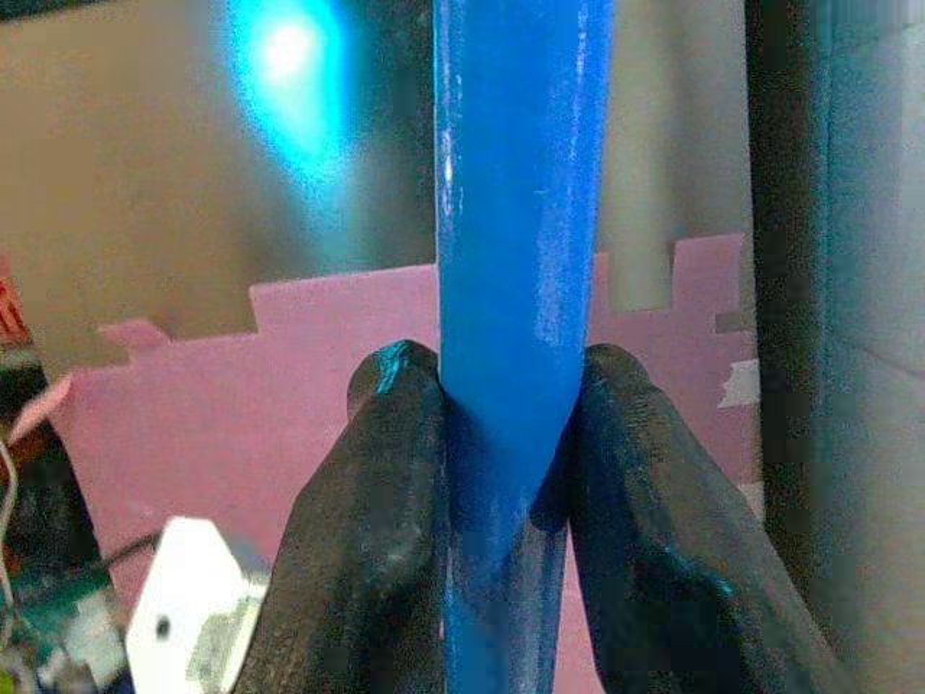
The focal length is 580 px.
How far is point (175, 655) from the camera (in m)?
0.181
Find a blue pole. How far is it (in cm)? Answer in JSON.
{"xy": [522, 64], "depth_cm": 6.6}
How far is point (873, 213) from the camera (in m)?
0.414
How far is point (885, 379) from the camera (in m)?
0.428
